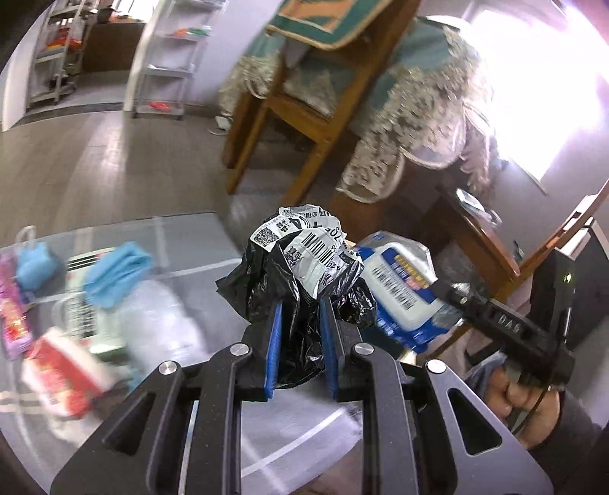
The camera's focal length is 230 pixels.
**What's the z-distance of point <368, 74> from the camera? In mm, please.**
About 360 millimetres from the camera.

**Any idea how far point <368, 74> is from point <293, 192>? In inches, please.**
~13.5 inches

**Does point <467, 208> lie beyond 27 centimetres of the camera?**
Yep.

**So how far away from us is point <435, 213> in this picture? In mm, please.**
Point <435, 213> sits about 638 millimetres away.

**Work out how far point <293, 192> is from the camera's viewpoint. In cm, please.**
The depth is 58.9 centimetres.

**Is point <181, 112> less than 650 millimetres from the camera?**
Nope.

